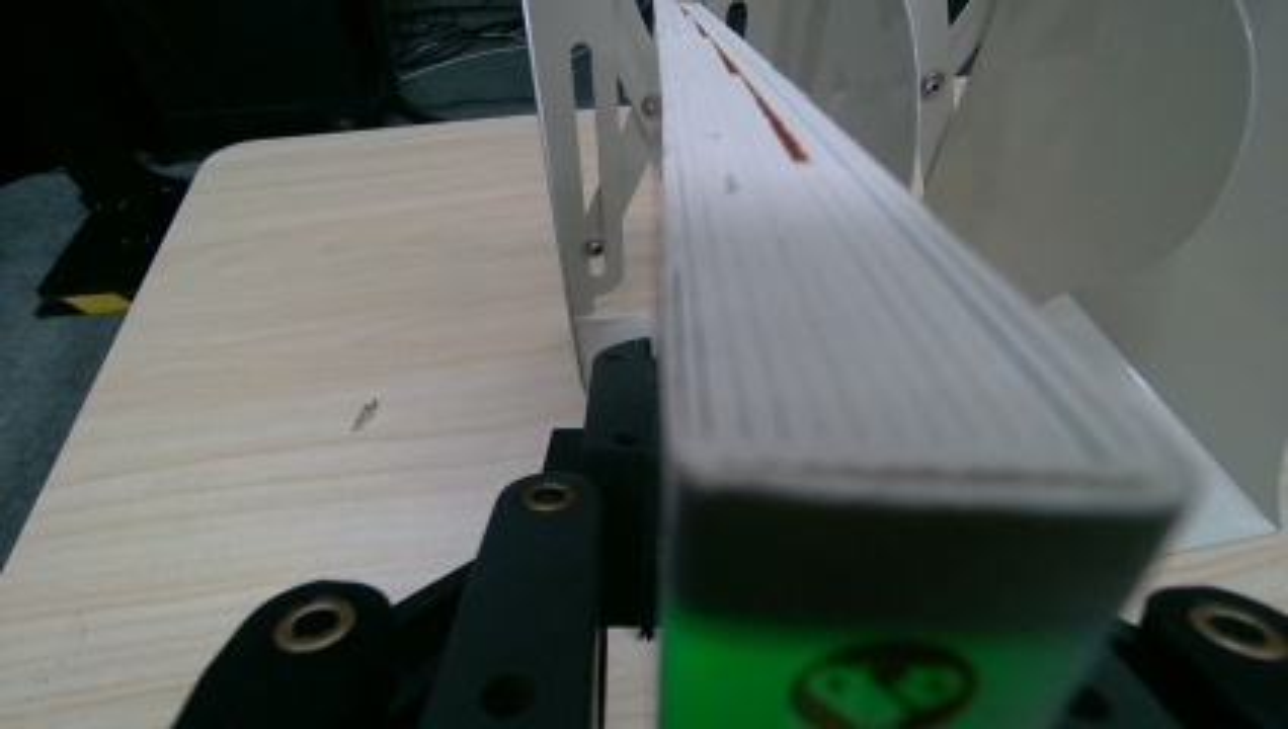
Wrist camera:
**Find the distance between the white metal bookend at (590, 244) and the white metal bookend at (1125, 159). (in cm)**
It's about 16.6 centimetres.

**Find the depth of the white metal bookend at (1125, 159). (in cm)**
16.7 centimetres from the camera.

